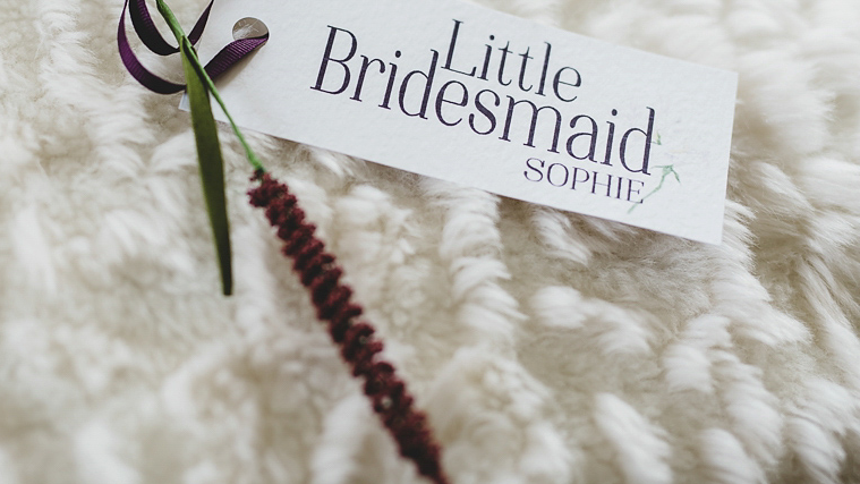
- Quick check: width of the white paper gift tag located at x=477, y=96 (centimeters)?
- 2.9 centimeters
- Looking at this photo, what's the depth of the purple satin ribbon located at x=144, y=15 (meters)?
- 0.151 meters
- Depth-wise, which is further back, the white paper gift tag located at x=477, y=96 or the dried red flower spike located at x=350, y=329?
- The white paper gift tag
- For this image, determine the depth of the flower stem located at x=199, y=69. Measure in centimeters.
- 14.7 centimeters
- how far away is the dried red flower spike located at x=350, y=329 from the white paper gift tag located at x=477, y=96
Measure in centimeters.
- 4.7 centimeters
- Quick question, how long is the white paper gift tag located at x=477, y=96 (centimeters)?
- 9.1 centimeters
